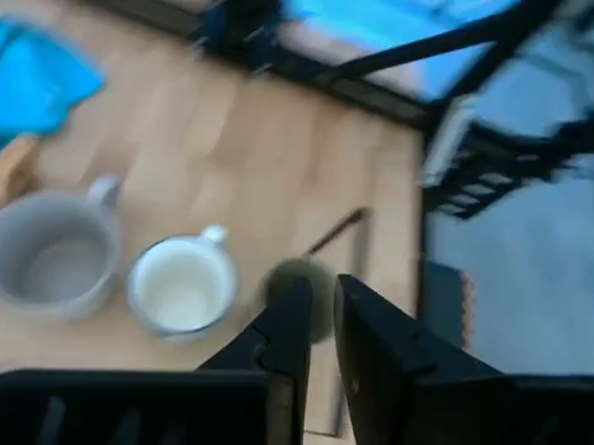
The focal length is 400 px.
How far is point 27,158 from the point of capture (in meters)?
0.38

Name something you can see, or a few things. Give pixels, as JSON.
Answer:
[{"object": "olive cup", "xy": [286, 278]}]

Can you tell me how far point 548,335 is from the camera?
1.67m

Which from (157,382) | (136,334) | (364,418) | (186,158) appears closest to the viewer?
(157,382)

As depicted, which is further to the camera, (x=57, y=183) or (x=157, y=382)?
(x=57, y=183)

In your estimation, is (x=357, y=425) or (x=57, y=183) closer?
(x=357, y=425)

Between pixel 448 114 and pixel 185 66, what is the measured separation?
1.426ft

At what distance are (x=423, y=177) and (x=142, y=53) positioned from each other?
0.49 meters

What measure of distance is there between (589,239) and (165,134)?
2242 millimetres

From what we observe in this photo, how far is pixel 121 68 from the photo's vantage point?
0.57m

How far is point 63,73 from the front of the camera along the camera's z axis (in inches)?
20.67

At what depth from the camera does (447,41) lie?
571 mm

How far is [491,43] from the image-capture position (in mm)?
558

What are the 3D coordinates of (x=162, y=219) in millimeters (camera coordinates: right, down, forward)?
(-155, -3, 456)

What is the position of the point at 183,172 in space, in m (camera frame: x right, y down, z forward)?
(-0.153, -0.067, 0.536)

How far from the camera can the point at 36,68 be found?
50.1 centimetres

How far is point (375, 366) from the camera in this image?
0.229 feet

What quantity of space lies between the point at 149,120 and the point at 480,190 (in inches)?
25.24
